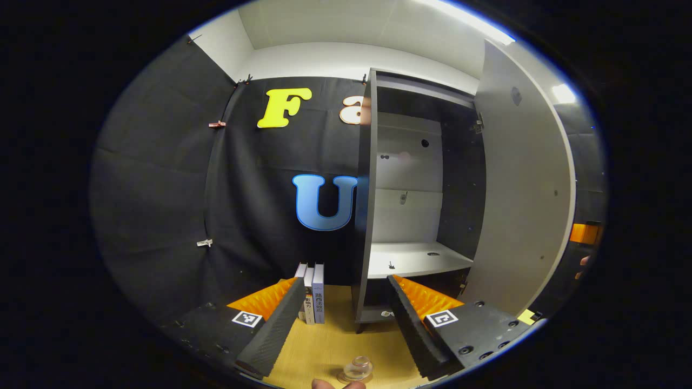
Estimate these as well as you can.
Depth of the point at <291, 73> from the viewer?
Approximately 769 millimetres.
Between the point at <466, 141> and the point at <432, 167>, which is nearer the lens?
The point at <466, 141> is the nearer one.
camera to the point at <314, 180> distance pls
The depth is 767 millimetres.
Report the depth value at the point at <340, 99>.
Around 800 millimetres.
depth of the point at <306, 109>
I'd say 774 millimetres.
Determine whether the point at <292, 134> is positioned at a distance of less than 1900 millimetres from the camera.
Yes
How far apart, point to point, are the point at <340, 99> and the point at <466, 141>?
Somewhere around 679 millimetres.
